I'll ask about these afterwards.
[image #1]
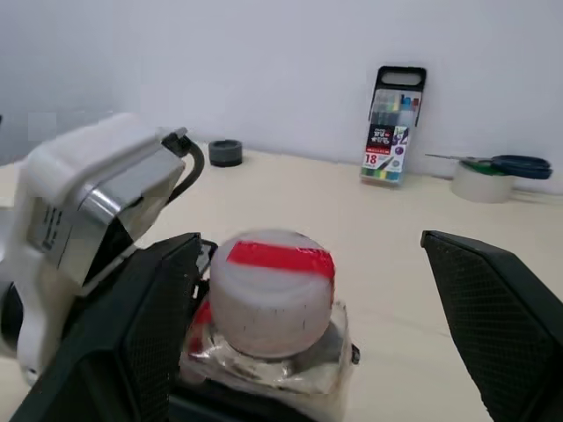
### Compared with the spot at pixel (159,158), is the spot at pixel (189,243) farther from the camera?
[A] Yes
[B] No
B

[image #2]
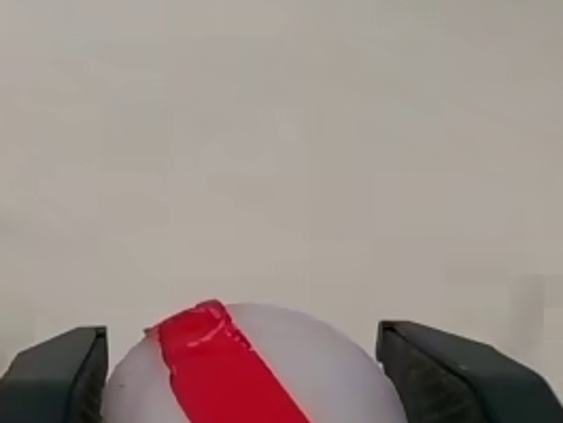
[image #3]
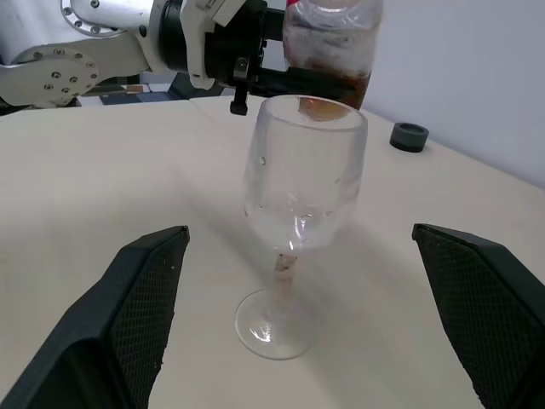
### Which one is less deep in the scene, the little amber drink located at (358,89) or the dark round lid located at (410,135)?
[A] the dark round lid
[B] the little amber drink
B

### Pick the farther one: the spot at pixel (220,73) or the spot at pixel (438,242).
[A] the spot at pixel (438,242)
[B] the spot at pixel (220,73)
B

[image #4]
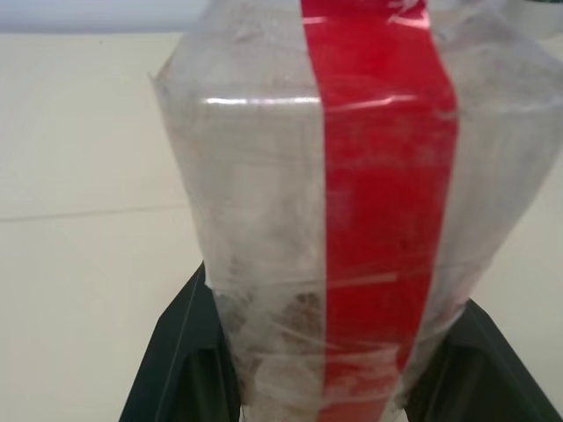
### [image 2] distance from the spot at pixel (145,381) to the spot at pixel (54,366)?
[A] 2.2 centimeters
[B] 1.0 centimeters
B

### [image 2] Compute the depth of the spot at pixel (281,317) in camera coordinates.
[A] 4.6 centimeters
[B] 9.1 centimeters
B

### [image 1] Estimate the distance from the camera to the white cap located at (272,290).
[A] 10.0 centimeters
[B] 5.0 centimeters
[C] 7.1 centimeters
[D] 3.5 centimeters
A

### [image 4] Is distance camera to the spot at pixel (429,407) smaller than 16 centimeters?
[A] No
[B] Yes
B

